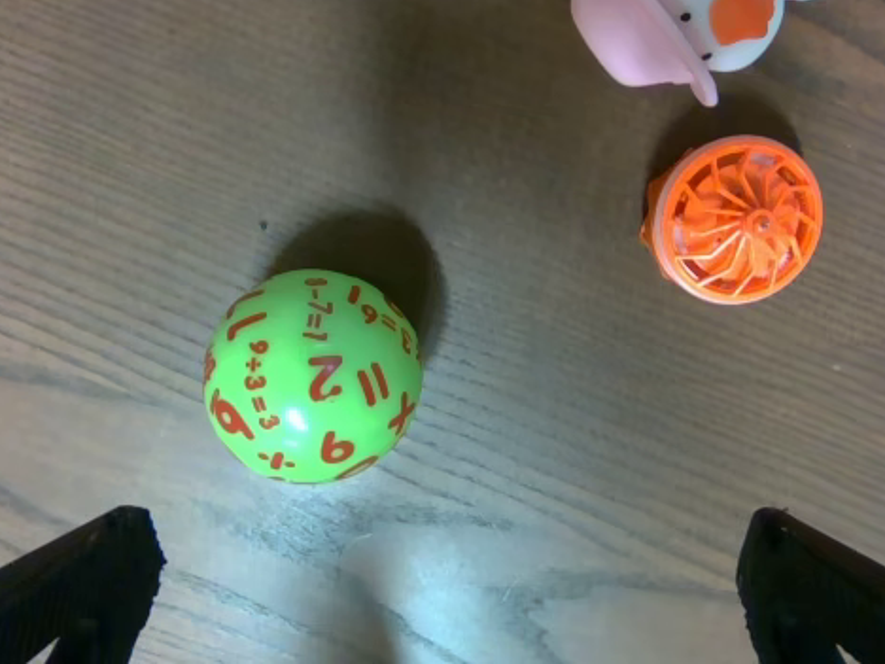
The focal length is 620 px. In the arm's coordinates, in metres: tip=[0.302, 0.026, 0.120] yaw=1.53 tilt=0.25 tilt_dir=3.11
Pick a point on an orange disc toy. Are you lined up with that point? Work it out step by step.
Orange disc toy: pixel (732, 222)
Where the gripper would land: (435, 343)
Offset right in the image ~ 0.090 m
Offset up in the image ~ 0.046 m
Image right, in the arm's axes = (cos(yaw), sin(yaw)) = (cos(1.53), sin(1.53)) = (0.041, 0.999)
Image up, in the arm's axes = (-sin(yaw), cos(yaw)) = (-0.999, 0.041)
Move = offset right * image right + offset up * image up = 0.090 * (0.041, 0.999) + 0.046 * (-0.999, 0.041) = (-0.042, 0.092) m
Goal = tip + move = (0.302, 0.026) + (-0.042, 0.092) = (0.260, 0.118) m
Distance to move = sqrt((-0.042)**2 + 0.092**2) = 0.101 m
Lined up (within 0.02 m)? 0.101 >= 0.02, so no
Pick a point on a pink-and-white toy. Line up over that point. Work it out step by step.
Pink-and-white toy: pixel (670, 31)
Where the gripper would land: (435, 343)
Offset right in the image ~ 0.061 m
Offset up in the image ~ 0.097 m
Image right, in the arm's axes = (cos(yaw), sin(yaw)) = (cos(1.53), sin(1.53)) = (0.041, 0.999)
Image up, in the arm's axes = (-sin(yaw), cos(yaw)) = (-0.999, 0.041)
Move = offset right * image right + offset up * image up = 0.061 * (0.041, 0.999) + 0.097 * (-0.999, 0.041) = (-0.094, 0.065) m
Goal = tip + move = (0.302, 0.026) + (-0.094, 0.065) = (0.208, 0.091) m
Distance to move = sqrt((-0.094)**2 + 0.065**2) = 0.114 m
Already lined up (within 0.02 m)? 0.114 >= 0.02, so no
